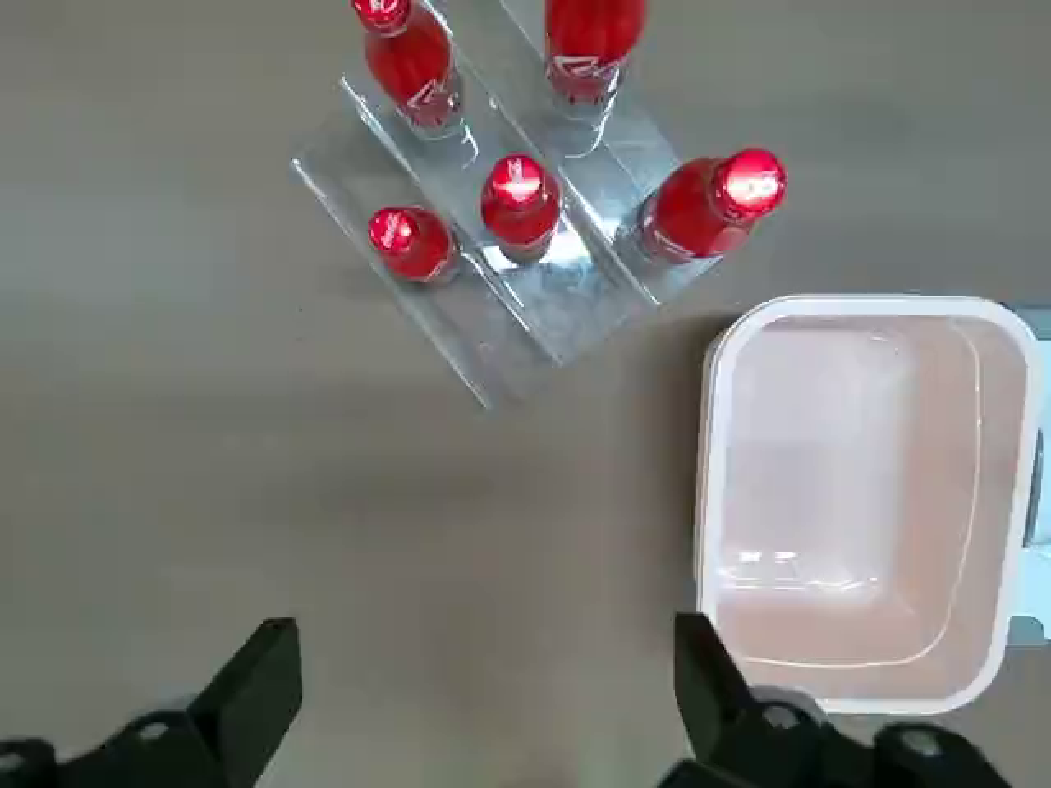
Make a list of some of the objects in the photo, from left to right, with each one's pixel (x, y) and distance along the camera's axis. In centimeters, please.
- red bottle: [408, 51]; 35.9 cm
- red bottle: [416, 245]; 40.1 cm
- clear acrylic display stand: [501, 324]; 60.2 cm
- red bottle: [519, 199]; 32.5 cm
- red bottle: [590, 43]; 31.6 cm
- red bottle: [708, 207]; 29.3 cm
- pink plastic container: [864, 462]; 60.9 cm

